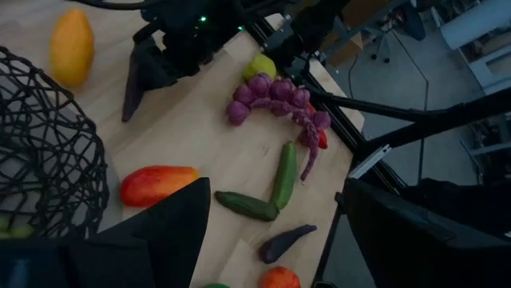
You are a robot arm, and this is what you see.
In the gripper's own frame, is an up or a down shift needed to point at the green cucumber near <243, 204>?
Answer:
down
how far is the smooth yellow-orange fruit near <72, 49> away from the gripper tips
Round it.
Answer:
40 cm
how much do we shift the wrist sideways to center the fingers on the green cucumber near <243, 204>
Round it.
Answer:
left 4 cm
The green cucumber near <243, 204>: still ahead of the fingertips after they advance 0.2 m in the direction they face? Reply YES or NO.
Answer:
YES
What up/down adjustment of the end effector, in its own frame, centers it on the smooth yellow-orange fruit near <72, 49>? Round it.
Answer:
up 6 cm
